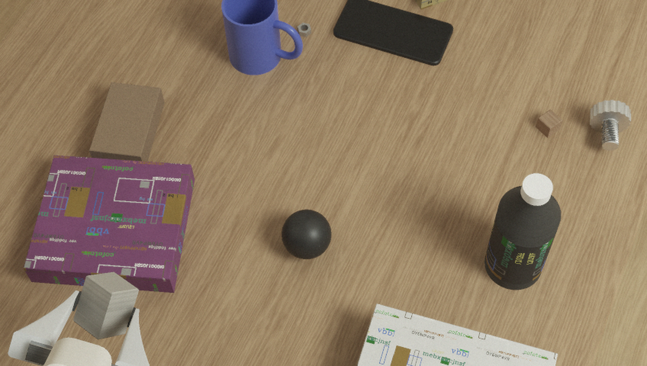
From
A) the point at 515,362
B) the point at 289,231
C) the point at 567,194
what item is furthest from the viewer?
the point at 567,194

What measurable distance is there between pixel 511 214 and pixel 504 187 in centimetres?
17.6

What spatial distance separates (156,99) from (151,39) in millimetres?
128

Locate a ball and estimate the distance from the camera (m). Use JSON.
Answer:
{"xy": [306, 234], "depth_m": 1.131}

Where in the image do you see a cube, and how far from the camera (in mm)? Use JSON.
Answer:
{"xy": [548, 123], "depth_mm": 1241}

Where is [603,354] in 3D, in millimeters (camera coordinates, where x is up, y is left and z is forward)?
(-346, -566, 2067)

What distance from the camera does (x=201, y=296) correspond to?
3.782 ft

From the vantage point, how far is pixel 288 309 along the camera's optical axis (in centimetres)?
114.3

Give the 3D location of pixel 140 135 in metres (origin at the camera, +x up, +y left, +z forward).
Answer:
(0.057, 0.219, 1.228)

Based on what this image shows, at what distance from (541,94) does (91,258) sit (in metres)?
0.587

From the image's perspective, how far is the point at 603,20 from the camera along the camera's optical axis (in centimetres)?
135.1

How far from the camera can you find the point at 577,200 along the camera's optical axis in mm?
1209

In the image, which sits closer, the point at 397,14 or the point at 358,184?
the point at 358,184

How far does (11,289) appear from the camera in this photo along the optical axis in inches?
45.72

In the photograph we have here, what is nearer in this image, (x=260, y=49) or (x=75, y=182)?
(x=75, y=182)

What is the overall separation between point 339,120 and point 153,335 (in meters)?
0.353

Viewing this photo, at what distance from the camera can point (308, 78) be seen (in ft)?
4.296

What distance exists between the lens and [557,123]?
4.072ft

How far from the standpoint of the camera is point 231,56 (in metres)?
1.305
